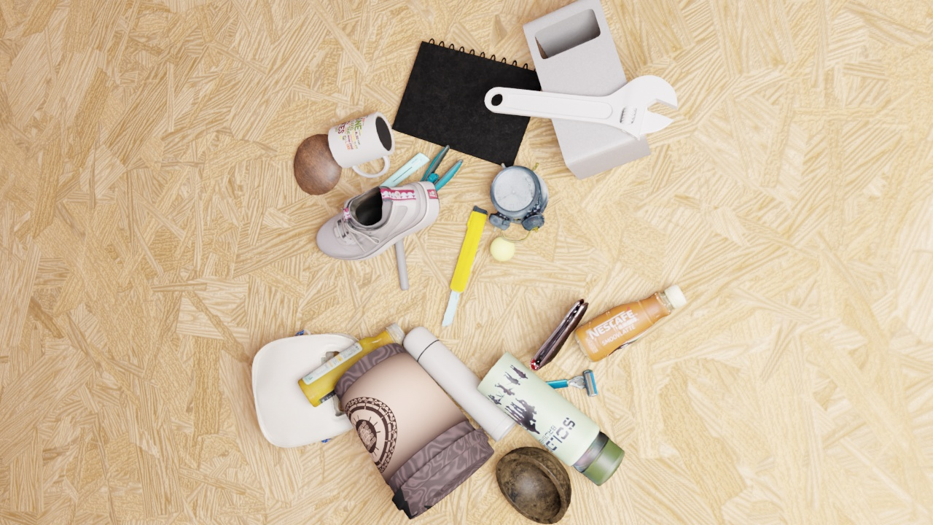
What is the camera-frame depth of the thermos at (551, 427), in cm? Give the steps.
Edges: (489, 369), (615, 472)
True span across the line of sight ≈ 24.2 cm
Span in the image = √((615 - 489)² + (472 - 369)²) = 163 px
Focal length ≈ 670 px
Distance = focal length × true span / span in the image = 670 × 24.2 / 163 = 99.5 cm
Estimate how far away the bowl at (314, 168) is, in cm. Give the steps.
Edges: (317, 134), (317, 195)
True span across the line of sight ≈ 11.1 cm
Span in the image = 195 - 134 = 61 px
Distance = focal length × true span / span in the image = 670 × 11.1 / 61 = 121.9 cm
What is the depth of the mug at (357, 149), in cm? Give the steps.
Edges: (328, 145), (395, 145)
True span across the line of sight ≈ 11.6 cm
Span in the image = 395 - 328 = 67 px
Distance = focal length × true span / span in the image = 670 × 11.6 / 67 = 116.0 cm
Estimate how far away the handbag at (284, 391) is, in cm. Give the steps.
Edges: (304, 334), (304, 446)
True span across the line of sight ≈ 19.2 cm
Span in the image = 446 - 334 = 112 px
Distance = focal length × true span / span in the image = 670 × 19.2 / 112 = 114.9 cm
